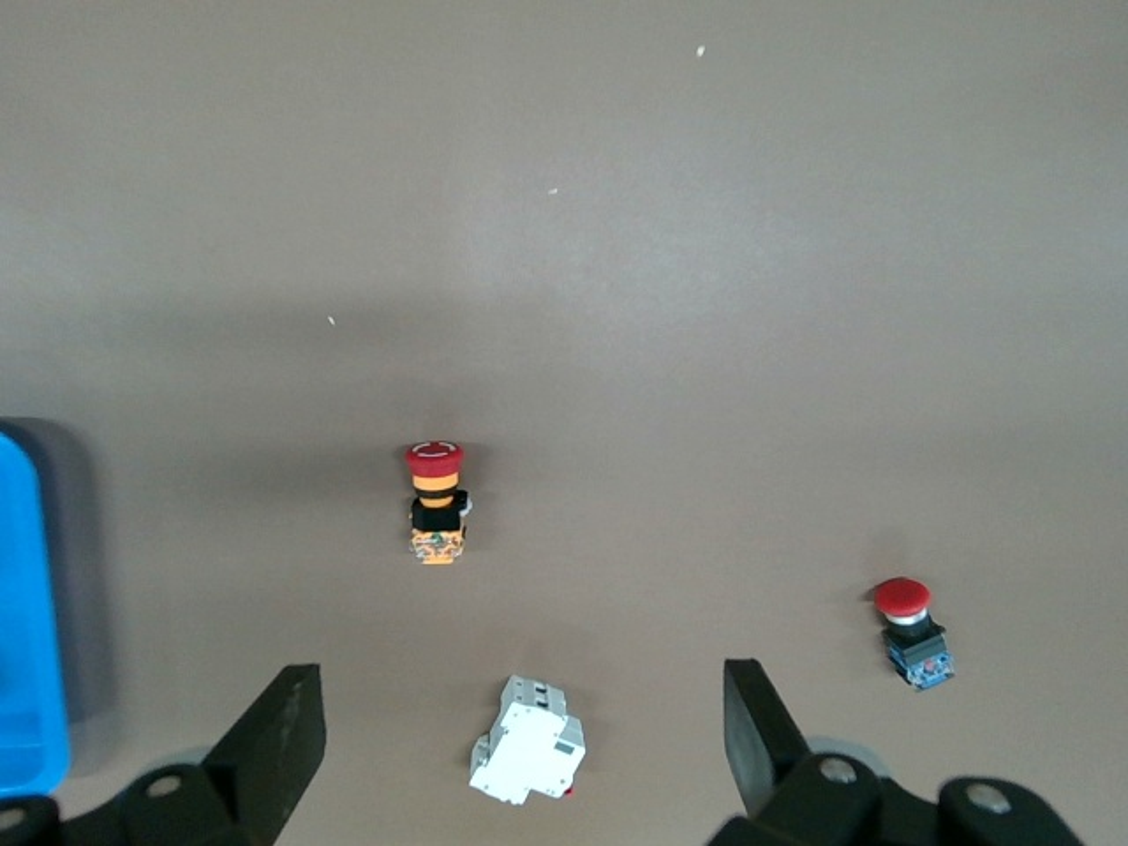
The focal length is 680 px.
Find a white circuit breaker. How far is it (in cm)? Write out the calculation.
Location: (529, 744)
Opposite edges: (504, 803), (561, 690)
Apparent span = √((561 - 504)² + (803 - 690)²) = 127 px
Physical span ≈ 8.9 cm
Depth = focal length × physical span / apparent span = 680 × 8.9 / 127 = 47.7 cm
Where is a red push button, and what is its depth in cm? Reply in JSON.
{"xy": [912, 633], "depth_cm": 50.0}
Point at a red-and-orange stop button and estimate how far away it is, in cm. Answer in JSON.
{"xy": [437, 497], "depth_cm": 44.8}
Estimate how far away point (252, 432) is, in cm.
45.6
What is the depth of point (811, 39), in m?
0.434
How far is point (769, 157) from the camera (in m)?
0.448
